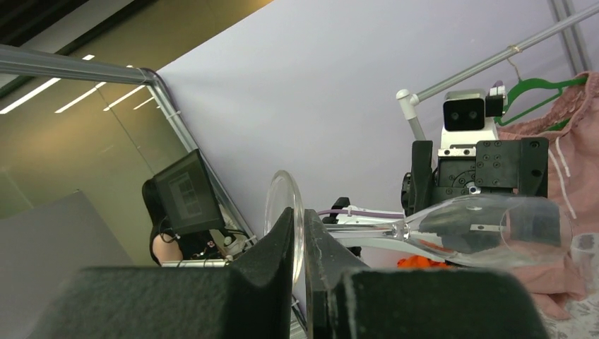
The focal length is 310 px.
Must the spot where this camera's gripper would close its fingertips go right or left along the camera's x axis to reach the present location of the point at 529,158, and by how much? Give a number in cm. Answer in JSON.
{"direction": "right", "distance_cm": 21.7}

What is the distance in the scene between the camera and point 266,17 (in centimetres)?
81.3

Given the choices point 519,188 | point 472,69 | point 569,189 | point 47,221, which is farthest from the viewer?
point 47,221

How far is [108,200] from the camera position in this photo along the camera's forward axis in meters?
2.619

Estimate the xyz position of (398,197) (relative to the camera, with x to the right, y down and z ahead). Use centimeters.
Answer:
(28.3, 7.2, 90.5)

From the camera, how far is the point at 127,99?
2.455 meters

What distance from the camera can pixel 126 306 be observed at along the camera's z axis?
0.030 metres

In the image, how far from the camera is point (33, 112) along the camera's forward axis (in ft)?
8.162

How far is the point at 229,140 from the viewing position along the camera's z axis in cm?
88.8

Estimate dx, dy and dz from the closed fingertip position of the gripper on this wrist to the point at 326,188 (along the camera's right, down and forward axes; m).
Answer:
(0.073, 0.029, 0.757)

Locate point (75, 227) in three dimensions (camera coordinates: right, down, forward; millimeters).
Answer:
(-1707, 412, 2276)

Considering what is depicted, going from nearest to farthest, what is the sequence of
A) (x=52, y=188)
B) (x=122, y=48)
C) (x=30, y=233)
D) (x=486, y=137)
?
(x=486, y=137) < (x=30, y=233) < (x=122, y=48) < (x=52, y=188)

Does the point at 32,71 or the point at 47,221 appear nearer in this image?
the point at 32,71

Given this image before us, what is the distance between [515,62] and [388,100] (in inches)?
13.62

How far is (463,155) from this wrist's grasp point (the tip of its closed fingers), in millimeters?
265

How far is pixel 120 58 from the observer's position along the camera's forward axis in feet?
7.629

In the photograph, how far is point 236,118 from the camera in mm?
874

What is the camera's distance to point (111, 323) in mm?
29

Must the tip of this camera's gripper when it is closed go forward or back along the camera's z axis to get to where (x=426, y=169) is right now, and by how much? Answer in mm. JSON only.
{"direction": "forward", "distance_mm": 185}

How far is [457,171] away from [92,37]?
2818 millimetres

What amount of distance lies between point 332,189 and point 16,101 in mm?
2950

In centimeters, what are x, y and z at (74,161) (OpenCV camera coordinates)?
(-193.2, -9.9, 256.2)

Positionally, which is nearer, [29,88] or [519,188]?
[519,188]

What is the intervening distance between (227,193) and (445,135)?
0.691 m

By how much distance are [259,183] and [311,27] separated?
1.505ft

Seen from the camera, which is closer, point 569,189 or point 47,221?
point 569,189

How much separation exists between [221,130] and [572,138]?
2.798ft
